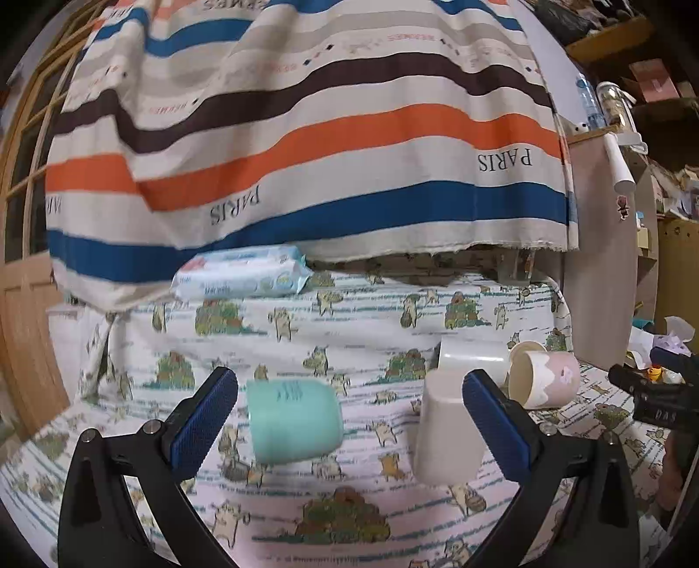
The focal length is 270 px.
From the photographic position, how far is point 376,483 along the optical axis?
20.9 cm

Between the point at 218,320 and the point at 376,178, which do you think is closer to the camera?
the point at 218,320

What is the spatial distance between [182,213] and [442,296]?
465mm

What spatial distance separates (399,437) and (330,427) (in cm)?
10.3

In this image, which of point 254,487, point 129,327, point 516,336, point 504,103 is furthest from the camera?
point 516,336

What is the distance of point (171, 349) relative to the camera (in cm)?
35.3

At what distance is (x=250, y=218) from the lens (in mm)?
438

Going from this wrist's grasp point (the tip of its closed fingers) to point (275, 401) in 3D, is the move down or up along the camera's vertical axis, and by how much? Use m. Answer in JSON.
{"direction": "down", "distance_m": 0.064}

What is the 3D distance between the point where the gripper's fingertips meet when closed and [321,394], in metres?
0.135

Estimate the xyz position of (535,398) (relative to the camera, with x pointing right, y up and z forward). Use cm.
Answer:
(24.1, -13.7, 26.4)

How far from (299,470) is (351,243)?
1.150 ft

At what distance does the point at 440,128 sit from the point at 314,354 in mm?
413

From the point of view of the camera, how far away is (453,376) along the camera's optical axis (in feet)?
0.727

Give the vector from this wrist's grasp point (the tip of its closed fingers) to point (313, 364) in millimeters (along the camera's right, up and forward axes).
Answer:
(-54, -77, 270)

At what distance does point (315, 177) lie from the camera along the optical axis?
41.1cm

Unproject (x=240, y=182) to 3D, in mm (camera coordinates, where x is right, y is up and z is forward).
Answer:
(-192, 195, 426)

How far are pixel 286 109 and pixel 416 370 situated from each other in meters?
0.527

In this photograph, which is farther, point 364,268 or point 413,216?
point 364,268

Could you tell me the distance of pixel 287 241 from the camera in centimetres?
45.5

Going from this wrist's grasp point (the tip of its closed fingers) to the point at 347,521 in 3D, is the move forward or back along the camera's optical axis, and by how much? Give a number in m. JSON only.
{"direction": "forward", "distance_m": 0.032}

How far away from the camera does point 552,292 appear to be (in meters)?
0.481

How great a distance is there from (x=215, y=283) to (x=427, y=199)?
337mm

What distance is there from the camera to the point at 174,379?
1.171 feet

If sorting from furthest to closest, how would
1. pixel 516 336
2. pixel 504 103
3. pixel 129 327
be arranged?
pixel 516 336 → pixel 504 103 → pixel 129 327

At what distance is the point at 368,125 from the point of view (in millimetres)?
384

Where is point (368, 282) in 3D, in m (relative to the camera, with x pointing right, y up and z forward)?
(0.035, 0.016, 0.484)

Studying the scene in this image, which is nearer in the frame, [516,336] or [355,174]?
[355,174]
